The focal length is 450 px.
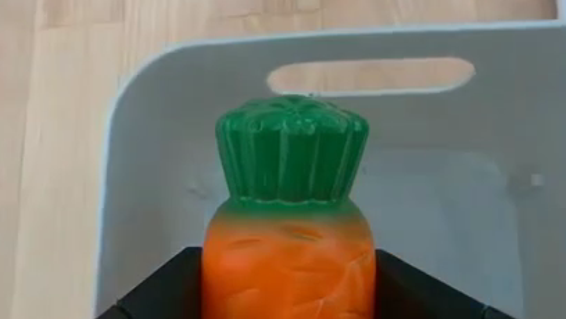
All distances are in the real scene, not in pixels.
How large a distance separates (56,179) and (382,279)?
15.7cm

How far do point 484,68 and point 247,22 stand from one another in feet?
0.366

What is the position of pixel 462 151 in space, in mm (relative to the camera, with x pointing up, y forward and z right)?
(2, 174, 67)

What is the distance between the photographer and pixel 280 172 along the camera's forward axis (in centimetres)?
8.9

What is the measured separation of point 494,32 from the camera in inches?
4.35

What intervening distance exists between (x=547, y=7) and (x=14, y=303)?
253mm

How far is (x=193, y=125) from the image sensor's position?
0.472ft

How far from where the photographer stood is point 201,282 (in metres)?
0.088

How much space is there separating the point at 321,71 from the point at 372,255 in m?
0.117

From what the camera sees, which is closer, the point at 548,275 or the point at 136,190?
the point at 136,190

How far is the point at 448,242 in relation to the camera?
0.169 metres

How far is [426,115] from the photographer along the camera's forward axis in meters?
0.150

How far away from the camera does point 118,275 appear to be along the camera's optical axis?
0.366 feet

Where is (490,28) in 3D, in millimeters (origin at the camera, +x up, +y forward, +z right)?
(30, 110, 48)

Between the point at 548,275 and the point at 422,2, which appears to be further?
the point at 422,2

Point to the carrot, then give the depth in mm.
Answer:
[289, 275], 82 mm

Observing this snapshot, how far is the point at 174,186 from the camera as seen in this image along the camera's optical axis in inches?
5.95

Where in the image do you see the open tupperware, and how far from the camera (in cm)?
(153, 124), 12.7 cm
